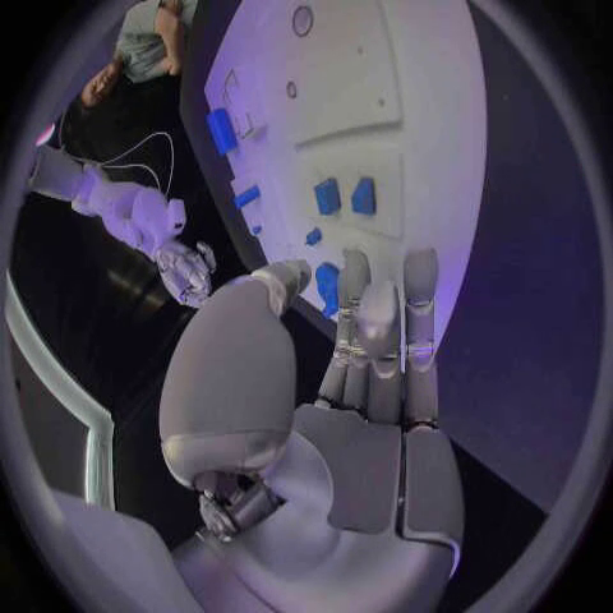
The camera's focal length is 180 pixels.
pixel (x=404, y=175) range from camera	4 inches
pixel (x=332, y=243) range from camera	8 inches
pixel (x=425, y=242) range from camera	4 inches
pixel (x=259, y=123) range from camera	6 inches
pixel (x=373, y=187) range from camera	4 inches
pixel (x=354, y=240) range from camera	7 inches
